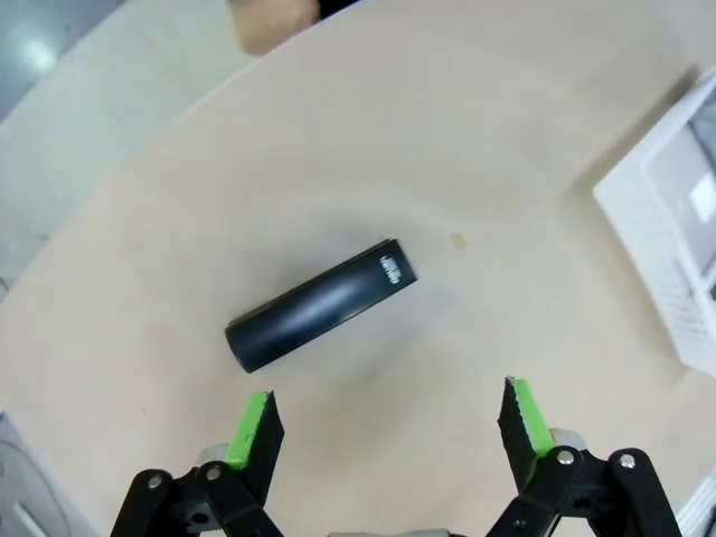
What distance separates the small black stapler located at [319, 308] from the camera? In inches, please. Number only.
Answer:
8.3
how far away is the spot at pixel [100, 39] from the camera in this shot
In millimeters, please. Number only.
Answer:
1057
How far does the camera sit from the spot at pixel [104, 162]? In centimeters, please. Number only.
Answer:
109.4
